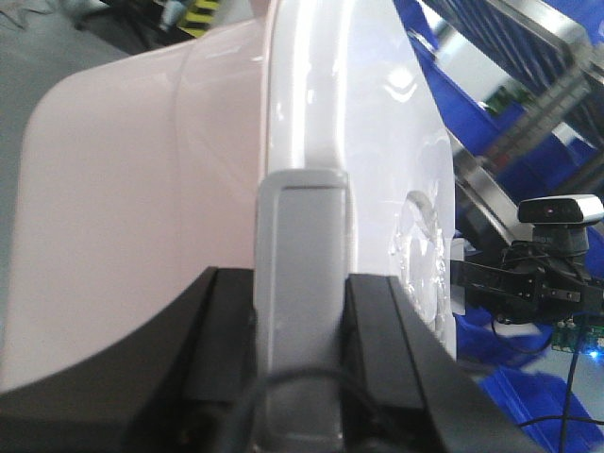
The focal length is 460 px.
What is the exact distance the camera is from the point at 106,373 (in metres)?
0.069

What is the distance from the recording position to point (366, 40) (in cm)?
16.2

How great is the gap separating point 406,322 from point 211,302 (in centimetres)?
3.9

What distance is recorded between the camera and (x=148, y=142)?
0.187 metres

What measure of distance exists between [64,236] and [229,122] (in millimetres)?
105

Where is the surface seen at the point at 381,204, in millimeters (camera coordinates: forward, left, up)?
(184, -37, 1)

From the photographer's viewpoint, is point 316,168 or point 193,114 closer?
point 316,168

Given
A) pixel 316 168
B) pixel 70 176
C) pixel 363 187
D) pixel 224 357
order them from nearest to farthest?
1. pixel 224 357
2. pixel 316 168
3. pixel 363 187
4. pixel 70 176

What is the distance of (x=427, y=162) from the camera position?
0.255 m

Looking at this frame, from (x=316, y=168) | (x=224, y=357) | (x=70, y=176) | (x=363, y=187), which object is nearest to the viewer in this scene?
(x=224, y=357)

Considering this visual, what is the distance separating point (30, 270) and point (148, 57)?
0.116m

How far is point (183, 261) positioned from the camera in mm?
176

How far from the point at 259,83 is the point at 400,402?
119 millimetres

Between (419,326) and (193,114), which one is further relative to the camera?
(193,114)

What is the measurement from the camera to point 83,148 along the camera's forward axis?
0.215 meters

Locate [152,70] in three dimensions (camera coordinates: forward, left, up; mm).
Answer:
(202, 58, 58)

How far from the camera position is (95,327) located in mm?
205

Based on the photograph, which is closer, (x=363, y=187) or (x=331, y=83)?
(x=331, y=83)

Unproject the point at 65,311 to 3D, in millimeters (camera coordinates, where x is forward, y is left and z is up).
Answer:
(216, 101, -48)

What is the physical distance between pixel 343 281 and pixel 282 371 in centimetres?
2.2

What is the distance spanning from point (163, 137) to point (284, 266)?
105 mm

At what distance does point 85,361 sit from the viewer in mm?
73

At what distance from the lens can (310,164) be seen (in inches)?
4.26
